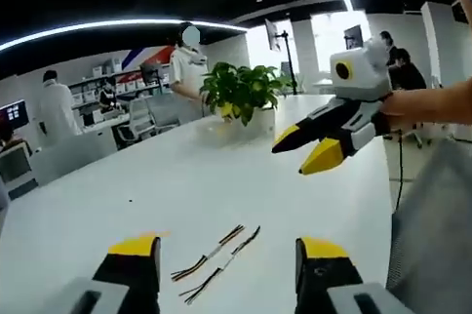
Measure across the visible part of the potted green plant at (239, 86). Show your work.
True size ≈ 29.3 cm
Endpoints: (212, 68), (268, 106)
Apparent size = √((268 - 212)² + (106 - 68)²) = 68 px
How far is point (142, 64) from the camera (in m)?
4.101
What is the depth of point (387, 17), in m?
3.393
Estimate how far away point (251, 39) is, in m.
5.760
